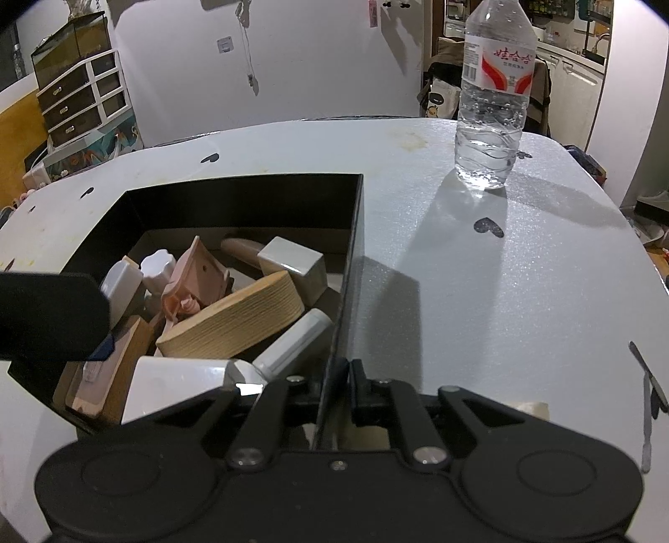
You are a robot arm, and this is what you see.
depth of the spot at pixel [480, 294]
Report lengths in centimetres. 19.8 centimetres
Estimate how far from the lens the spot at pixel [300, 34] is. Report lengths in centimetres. 73.9 centimetres
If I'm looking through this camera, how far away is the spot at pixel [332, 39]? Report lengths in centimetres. 75.2 centimetres
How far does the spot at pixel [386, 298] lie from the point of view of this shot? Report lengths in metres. 0.202 metres
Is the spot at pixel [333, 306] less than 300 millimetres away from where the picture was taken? Yep
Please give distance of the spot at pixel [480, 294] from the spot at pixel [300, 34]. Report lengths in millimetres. 1009 millimetres
